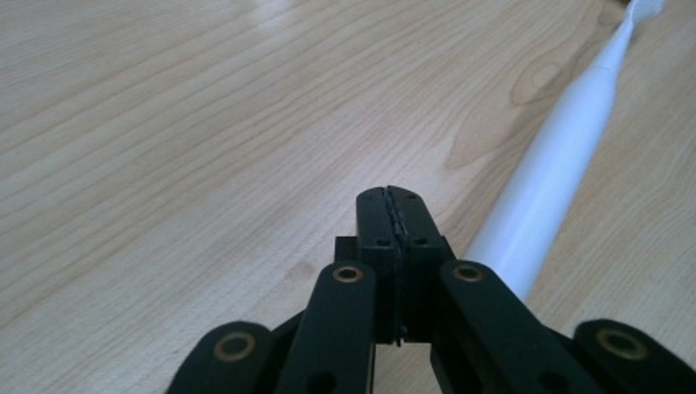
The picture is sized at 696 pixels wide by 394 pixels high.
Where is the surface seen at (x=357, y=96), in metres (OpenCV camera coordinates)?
(0.005, -0.048, 0.172)

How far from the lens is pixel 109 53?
0.548ft

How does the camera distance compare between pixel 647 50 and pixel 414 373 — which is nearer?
pixel 414 373

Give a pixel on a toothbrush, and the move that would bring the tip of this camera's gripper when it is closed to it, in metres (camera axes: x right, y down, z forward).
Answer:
(552, 176), offset (0.075, -0.015, 0.035)

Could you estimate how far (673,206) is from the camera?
0.165 meters

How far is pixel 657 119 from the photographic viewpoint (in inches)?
7.38

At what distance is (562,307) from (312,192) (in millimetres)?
109

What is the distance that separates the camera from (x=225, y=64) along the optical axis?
172 mm

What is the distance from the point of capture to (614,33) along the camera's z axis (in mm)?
204

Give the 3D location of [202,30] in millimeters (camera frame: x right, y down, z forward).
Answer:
(-73, -84, 179)

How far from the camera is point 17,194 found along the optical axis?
135 mm

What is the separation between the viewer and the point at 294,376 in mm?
49

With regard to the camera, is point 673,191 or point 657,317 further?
point 673,191

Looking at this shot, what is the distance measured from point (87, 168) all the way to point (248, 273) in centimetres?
8.0

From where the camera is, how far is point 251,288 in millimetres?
130

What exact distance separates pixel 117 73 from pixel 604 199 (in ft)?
0.763

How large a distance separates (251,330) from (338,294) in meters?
0.017
